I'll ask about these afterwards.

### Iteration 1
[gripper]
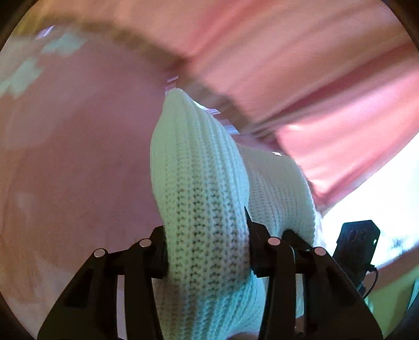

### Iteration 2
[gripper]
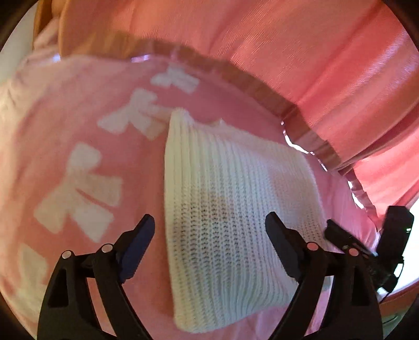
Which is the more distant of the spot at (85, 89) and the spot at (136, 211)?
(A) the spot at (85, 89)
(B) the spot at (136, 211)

(A) the spot at (85, 89)

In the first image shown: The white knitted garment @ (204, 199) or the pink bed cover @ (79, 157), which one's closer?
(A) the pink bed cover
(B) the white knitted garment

(B) the white knitted garment

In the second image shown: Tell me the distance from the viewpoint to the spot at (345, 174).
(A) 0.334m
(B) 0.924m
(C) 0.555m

(C) 0.555m

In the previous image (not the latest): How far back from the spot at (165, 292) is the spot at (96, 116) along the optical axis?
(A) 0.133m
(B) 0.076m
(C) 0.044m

(A) 0.133m

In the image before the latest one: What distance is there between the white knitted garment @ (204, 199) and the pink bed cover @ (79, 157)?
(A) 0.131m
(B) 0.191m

(B) 0.191m

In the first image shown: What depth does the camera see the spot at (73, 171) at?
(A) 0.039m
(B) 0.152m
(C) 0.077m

(B) 0.152m

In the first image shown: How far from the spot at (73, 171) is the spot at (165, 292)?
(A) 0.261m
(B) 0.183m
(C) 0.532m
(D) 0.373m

(B) 0.183m

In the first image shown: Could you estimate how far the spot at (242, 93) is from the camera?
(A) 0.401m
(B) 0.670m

(A) 0.401m

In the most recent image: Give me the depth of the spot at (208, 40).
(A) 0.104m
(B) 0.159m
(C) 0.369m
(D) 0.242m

(D) 0.242m

